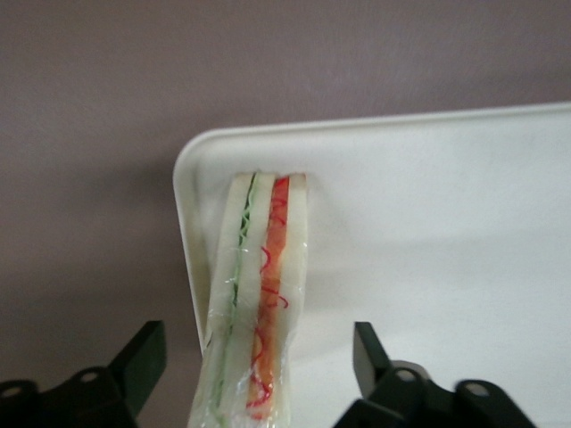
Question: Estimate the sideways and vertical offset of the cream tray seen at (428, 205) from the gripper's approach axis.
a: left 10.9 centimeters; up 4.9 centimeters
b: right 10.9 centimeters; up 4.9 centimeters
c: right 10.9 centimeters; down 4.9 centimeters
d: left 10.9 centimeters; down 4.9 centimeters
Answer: b: right 10.9 centimeters; up 4.9 centimeters

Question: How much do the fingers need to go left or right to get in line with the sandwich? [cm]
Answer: left 0.3 centimeters

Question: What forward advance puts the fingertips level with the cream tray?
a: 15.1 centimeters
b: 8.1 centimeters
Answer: b: 8.1 centimeters

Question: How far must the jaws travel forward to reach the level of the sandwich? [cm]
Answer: 1.8 centimeters

